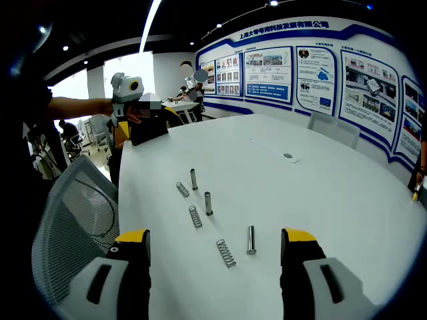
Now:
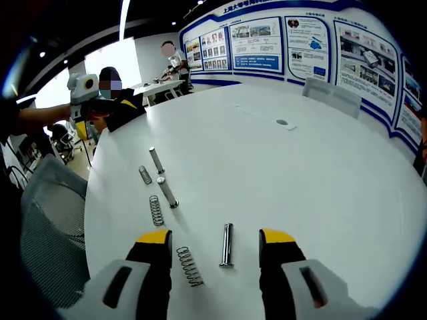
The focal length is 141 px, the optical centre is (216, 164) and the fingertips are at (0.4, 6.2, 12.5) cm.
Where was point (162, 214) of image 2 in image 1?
[200, 219]
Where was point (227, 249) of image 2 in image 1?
[251, 242]
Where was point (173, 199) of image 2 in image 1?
[210, 209]
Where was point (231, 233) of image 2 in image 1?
[253, 231]
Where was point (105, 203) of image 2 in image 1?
[138, 208]
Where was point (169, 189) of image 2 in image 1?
[210, 201]
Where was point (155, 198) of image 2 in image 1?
[194, 207]
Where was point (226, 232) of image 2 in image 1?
[249, 230]
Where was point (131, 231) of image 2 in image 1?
[169, 231]
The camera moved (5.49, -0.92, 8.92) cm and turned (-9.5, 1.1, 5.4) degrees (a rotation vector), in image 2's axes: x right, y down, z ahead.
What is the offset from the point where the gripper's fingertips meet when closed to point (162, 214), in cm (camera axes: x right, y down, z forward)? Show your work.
Same point in image 1: (200, 219)
Lens distortion: too large to triangulate
Depth ≈ 20.0 cm
Right of the camera ≈ -8.4 cm
Down from the camera ≈ 7.7 cm
From the fingertips = (right, down, depth) - fingertips = (-8.4, 7.7, 20.0) - (0.4, 6.2, 12.5) = (-8.8, 1.5, 7.5) cm
Is that point where the fingertips would close? no
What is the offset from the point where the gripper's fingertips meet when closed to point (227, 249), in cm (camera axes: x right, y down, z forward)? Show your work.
Same point in image 1: (251, 242)
Lens distortion: large, but it mostly cancels out here
Corrected for the turn = (251, 242) rotated by (9.5, -1.1, -5.4) degrees = (251, 210)
Disparity in y = 210 - 249 = -39 px
Pixels from centre = 210 - 164 = 46 px
Depth = (focal length · move down - pixels from centre · move ahead) / disparity = (141 · (-0.92) - 46 · 8.92) / (-39) = (-129.72 - 410.32) / (-39) = -540.04 / (-39) = 13.8 cm
Right of the camera ≈ 1.3 cm
Down from the camera ≈ 9.6 cm
From the fingertips = (right, down, depth) - fingertips = (1.3, 9.6, 13.8) - (0.4, 6.2, 12.5) = (0.9, 3.4, 1.3) cm
Is that point where the fingertips would close? no
